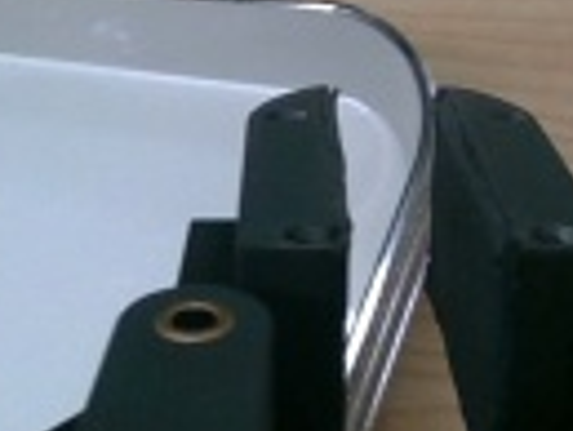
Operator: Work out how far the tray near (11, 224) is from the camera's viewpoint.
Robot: That's 20.4 centimetres.
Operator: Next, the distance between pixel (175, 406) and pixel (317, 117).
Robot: Roughly 4.3 centimetres in a straight line.
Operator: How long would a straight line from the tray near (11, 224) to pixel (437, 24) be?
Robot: The distance is about 9.8 centimetres.
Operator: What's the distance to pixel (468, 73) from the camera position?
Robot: That's 18.9 centimetres.
